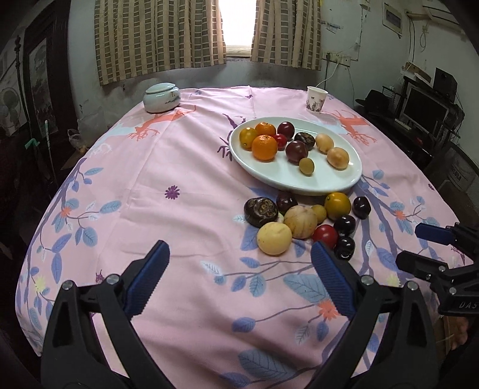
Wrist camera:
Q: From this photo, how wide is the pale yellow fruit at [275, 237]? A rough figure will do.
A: 4 centimeters
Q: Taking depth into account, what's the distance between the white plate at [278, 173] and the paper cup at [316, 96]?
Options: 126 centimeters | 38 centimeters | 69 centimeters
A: 38 centimeters
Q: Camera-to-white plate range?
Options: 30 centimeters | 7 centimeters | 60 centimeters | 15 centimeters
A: 30 centimeters
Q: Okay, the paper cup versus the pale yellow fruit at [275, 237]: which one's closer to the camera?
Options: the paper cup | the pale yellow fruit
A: the pale yellow fruit
